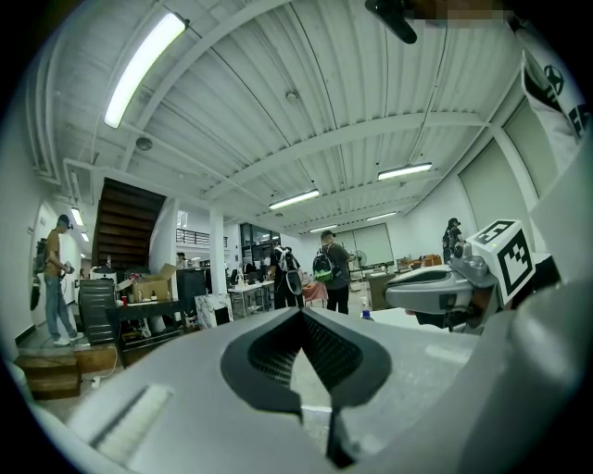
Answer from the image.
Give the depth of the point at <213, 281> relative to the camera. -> 99.2 in
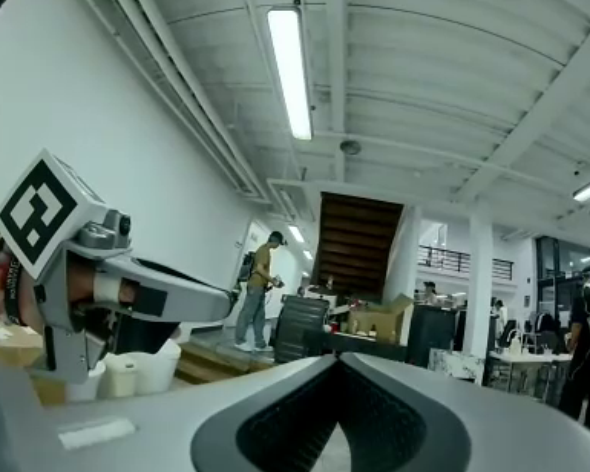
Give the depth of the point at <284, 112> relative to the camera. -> 87.7 in
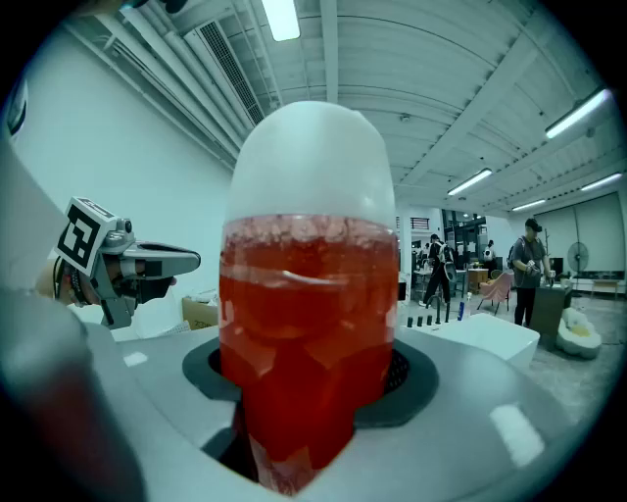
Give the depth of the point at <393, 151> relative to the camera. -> 78.6 in
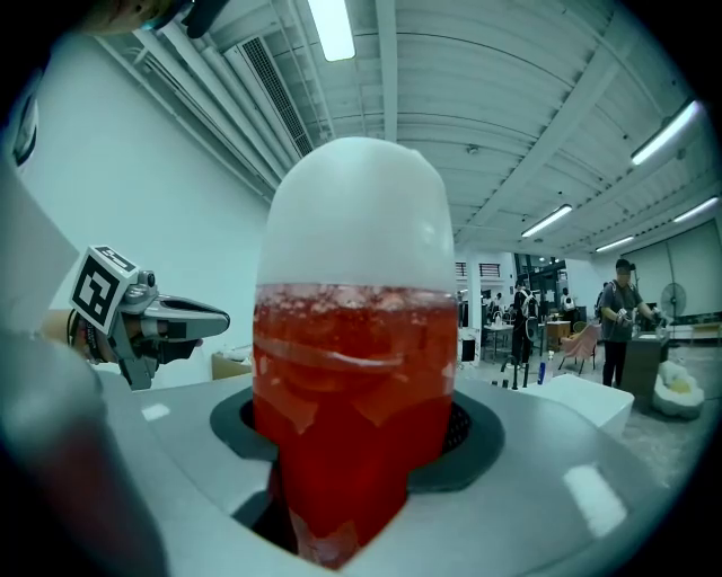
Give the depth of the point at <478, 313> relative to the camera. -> 126.8 in
